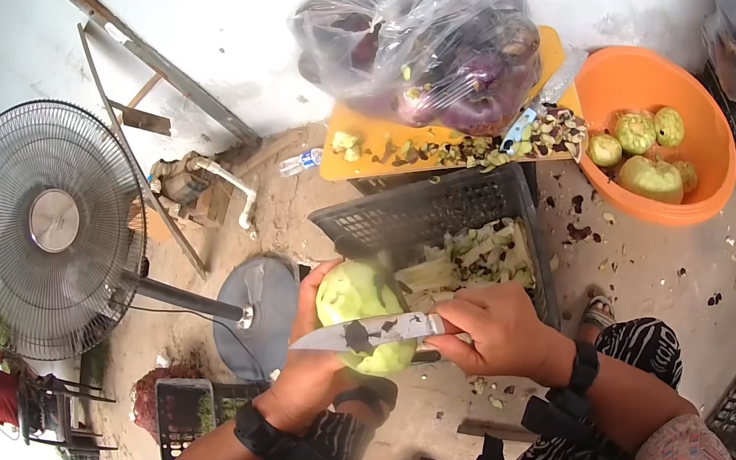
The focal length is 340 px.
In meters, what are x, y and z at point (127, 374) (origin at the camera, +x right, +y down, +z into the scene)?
(-1.311, 0.763, 1.327)

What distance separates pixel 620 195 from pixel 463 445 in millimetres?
654

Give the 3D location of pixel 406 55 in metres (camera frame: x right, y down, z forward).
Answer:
(0.051, -0.244, 0.419)

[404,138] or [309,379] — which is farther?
[404,138]

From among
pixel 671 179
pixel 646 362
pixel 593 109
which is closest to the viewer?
pixel 646 362

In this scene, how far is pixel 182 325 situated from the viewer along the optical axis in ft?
4.17

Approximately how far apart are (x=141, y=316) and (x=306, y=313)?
168.7 cm

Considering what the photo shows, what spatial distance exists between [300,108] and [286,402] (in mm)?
1171

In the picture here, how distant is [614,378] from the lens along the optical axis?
0.22m

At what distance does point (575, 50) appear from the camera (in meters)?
0.56

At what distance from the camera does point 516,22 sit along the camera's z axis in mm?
447

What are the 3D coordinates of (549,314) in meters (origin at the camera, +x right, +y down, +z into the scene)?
(0.288, 0.134, 0.463)

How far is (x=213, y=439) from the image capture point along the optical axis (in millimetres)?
246

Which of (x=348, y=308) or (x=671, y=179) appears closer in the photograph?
(x=348, y=308)

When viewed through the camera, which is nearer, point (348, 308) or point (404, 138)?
point (348, 308)

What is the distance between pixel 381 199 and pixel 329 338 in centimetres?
49.7

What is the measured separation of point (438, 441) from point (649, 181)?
0.78 metres

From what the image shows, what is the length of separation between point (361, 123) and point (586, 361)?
2.210 feet

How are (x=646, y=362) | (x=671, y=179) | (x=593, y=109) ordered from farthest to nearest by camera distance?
1. (x=593, y=109)
2. (x=671, y=179)
3. (x=646, y=362)

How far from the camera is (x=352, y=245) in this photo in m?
0.87

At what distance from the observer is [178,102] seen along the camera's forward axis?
1.12m

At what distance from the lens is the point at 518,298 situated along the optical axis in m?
0.26

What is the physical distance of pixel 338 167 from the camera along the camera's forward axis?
2.447 feet
